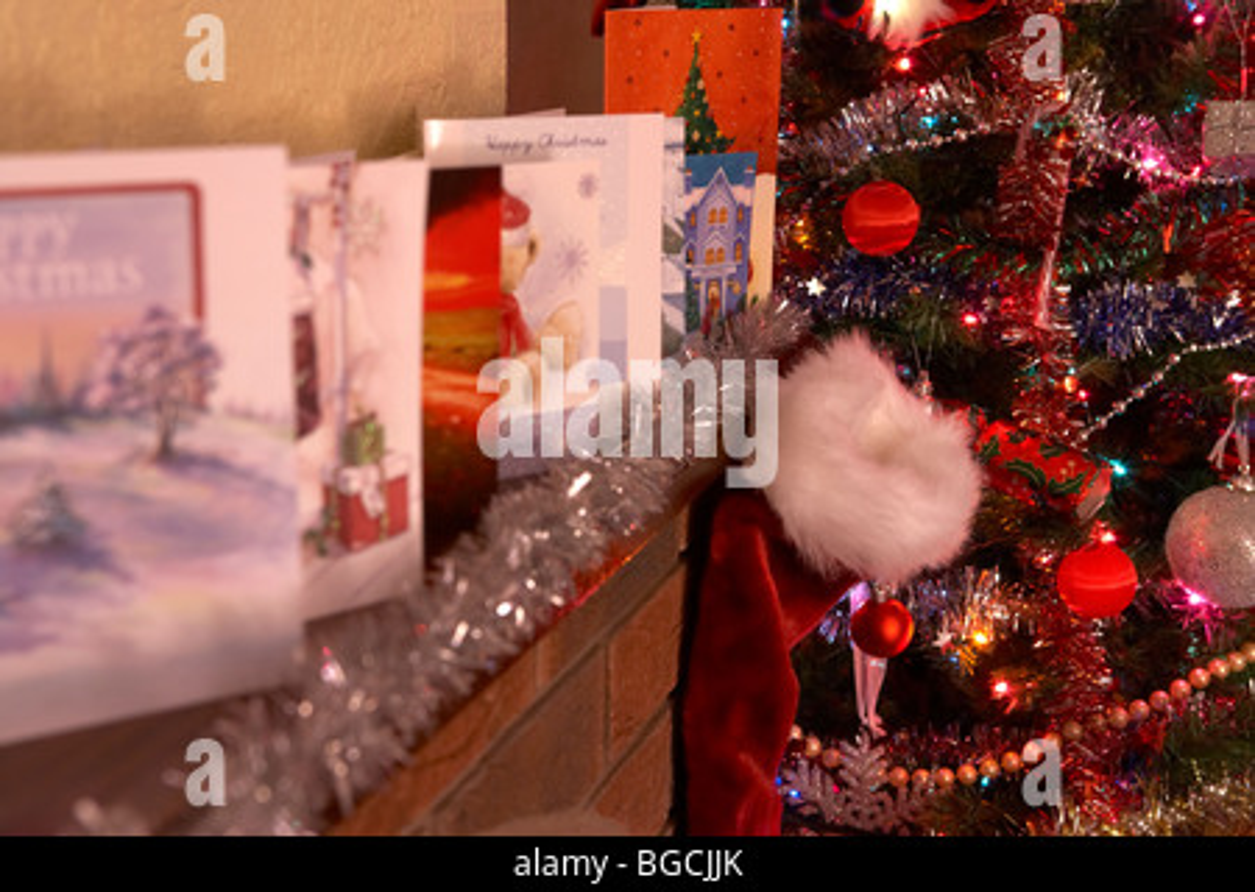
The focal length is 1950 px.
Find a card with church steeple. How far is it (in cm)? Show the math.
Position in the image: (358, 377)
Endpoints: (352, 154), (358, 606)
Span in pixels = sqrt((358 - 352)**2 + (606 - 154)**2) = 452 px
True span ~ 21.2 cm
Distance from the camera = focal length * true span / span in pixels = 1950 * 21.2 / 452 = 91.5 cm
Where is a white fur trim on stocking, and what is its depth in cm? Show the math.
Position in the image: (871, 469)
Endpoints: (812, 355), (921, 570)
Span in pixels = sqrt((921 - 812)**2 + (570 - 355)**2) = 241 px
True span ~ 14.1 cm
Distance from the camera = focal length * true span / span in pixels = 1950 * 14.1 / 241 = 114.1 cm
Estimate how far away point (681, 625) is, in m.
1.229
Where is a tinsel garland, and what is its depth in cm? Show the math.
Position in the image: (444, 628)
Endpoints: (104, 834), (807, 321)
Span in pixels = sqrt((807 - 104)**2 + (834 - 321)**2) = 870 px
True span ~ 39.6 cm
Distance from the camera = focal length * true span / span in pixels = 1950 * 39.6 / 870 = 88.8 cm
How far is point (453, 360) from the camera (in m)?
1.002
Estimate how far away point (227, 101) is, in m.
1.023
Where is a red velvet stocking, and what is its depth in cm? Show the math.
Position in the image: (746, 667)
Endpoints: (726, 834), (765, 500)
Span in pixels = sqrt((765 - 726)**2 + (834 - 500)**2) = 336 px
True span ~ 20.8 cm
Distance from the camera = focal length * true span / span in pixels = 1950 * 20.8 / 336 = 120.7 cm
